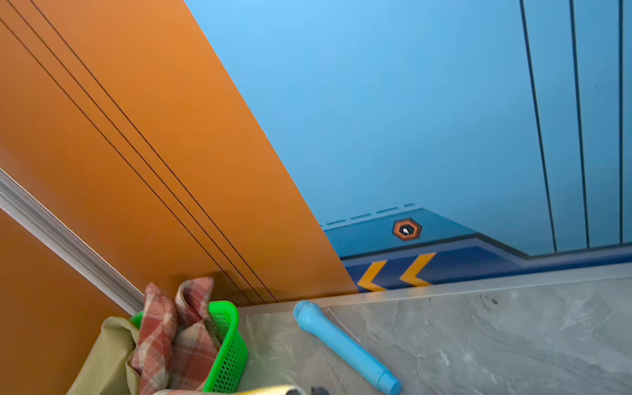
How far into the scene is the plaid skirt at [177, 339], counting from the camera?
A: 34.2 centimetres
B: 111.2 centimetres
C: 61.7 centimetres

C: 61.7 centimetres

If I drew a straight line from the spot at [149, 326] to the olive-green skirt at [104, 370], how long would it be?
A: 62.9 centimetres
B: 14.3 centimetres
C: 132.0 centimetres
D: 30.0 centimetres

B: 14.3 centimetres

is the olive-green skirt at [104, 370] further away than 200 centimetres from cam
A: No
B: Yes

A: No

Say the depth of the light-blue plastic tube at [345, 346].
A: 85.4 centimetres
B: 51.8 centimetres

B: 51.8 centimetres

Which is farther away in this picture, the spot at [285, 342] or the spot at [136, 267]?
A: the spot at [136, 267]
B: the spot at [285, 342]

A: the spot at [136, 267]

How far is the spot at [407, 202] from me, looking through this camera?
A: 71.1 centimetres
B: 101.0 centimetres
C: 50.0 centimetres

C: 50.0 centimetres

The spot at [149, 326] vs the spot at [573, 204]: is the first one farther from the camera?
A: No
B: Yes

B: Yes

